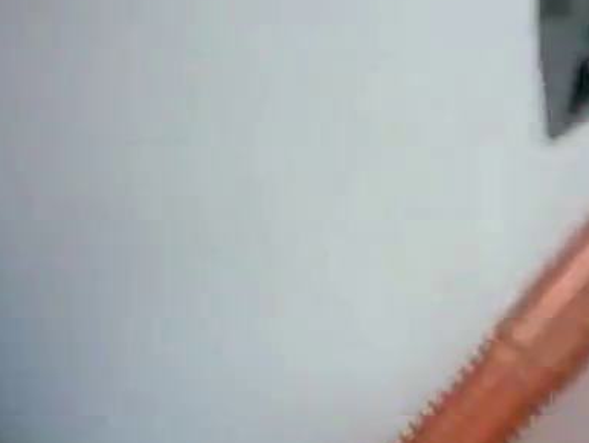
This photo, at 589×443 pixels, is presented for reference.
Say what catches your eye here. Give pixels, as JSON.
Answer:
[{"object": "copper bolt", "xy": [553, 332]}]

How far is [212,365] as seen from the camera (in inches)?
7.00

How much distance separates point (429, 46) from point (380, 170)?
1.15 inches

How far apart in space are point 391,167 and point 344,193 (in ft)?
0.041

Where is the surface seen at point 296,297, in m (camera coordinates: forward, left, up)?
(0.170, -0.001, -0.019)

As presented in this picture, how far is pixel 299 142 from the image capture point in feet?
0.527

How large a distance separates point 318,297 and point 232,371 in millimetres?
31

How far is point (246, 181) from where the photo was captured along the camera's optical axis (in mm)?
163

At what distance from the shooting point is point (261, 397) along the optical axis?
18.0cm

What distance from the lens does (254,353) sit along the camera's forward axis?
176 millimetres

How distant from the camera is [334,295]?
0.560 ft

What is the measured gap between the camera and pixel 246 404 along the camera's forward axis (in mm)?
181

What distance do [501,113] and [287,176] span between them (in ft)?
0.167

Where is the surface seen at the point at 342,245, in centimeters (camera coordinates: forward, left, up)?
(16.7, -1.2, -0.6)

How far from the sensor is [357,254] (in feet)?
0.550
